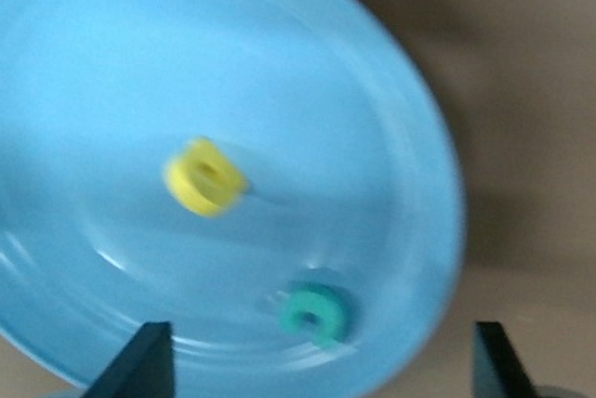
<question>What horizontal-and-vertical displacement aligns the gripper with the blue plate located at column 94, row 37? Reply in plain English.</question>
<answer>0.08 m to the left and 0.09 m up in the gripper frame.</answer>
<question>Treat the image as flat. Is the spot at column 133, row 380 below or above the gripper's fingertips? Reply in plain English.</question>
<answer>The spot at column 133, row 380 appears below the gripper's fingertips in the image.</answer>
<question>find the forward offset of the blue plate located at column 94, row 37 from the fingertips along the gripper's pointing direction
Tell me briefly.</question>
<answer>0.04 m ahead.</answer>
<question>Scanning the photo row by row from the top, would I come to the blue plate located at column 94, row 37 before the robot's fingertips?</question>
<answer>Yes.</answer>
